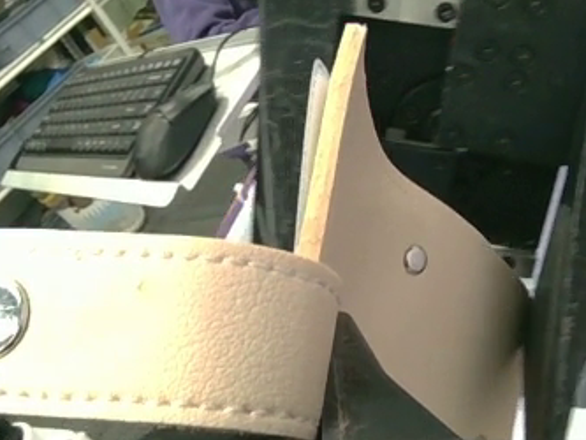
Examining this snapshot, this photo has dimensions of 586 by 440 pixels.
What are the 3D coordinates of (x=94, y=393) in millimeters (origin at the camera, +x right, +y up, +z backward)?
(-22, -19, -85)

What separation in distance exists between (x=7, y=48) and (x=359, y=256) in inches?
161.91

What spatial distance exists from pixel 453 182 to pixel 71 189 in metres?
0.586

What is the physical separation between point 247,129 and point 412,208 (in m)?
0.455

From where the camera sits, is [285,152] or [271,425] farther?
[285,152]

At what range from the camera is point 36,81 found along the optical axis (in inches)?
158.11

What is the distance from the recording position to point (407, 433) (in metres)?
0.083

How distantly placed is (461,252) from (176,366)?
111 millimetres

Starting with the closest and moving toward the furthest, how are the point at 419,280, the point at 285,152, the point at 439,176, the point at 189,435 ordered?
the point at 189,435
the point at 419,280
the point at 285,152
the point at 439,176

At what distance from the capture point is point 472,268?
0.188 metres

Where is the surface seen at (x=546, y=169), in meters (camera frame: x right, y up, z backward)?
(0.078, 0.015, -0.230)

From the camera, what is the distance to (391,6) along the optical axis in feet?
0.708

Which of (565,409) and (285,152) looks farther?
(285,152)

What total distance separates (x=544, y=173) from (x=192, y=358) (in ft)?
0.564

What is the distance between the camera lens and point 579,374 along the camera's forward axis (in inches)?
7.09

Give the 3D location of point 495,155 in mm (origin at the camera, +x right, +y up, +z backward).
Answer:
(60, 19, -224)

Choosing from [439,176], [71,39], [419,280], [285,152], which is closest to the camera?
[419,280]

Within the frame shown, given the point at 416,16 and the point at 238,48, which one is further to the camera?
the point at 238,48

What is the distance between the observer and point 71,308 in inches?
3.41

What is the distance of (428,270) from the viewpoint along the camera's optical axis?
169 millimetres

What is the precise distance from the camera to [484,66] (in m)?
0.210

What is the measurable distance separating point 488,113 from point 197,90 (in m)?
0.465

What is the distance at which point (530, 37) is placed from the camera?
20.4 centimetres
